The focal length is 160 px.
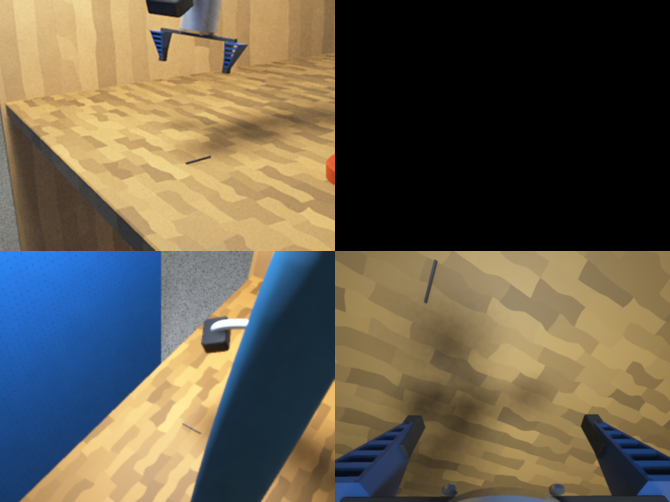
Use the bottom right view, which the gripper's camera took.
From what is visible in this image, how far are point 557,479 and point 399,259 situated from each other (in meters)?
0.388

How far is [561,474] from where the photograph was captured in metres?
0.299

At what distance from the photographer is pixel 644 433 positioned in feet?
0.932

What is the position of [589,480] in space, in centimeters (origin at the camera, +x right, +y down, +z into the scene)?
(16.6, 19.9, 31.5)

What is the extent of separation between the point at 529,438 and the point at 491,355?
0.478 ft

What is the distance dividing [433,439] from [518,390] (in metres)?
0.142

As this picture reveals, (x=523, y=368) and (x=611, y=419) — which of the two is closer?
(x=523, y=368)

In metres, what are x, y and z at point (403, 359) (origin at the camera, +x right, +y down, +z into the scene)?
(-0.115, -0.020, 0.190)

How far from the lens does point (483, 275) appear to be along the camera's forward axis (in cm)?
16.8

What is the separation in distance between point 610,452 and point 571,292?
0.169m

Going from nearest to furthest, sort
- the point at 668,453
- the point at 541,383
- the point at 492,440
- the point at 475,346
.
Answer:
the point at 475,346, the point at 541,383, the point at 492,440, the point at 668,453

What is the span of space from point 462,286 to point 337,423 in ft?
0.764

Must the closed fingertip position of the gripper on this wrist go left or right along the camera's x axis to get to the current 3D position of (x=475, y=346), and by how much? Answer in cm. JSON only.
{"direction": "left", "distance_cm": 3.2}

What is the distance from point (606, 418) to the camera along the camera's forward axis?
0.261 meters

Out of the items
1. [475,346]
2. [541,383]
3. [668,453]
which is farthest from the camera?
[668,453]

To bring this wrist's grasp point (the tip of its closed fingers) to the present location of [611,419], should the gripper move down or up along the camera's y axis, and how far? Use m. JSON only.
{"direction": "down", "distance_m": 0.039}

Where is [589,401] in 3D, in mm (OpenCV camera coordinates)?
(129, 38, 244)

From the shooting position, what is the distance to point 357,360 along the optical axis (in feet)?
0.607

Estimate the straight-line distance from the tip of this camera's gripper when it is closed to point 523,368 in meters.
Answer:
0.116

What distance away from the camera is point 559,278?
17.7 centimetres

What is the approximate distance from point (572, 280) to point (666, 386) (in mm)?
222

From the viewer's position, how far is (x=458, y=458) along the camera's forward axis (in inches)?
10.10

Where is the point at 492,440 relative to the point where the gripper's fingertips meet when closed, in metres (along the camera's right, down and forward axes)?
(-0.016, 0.068, 0.145)

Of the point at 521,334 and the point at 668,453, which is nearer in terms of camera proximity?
the point at 521,334

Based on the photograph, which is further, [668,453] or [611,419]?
[668,453]

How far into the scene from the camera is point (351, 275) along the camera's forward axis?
156mm

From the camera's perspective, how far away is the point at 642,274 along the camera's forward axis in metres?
0.185
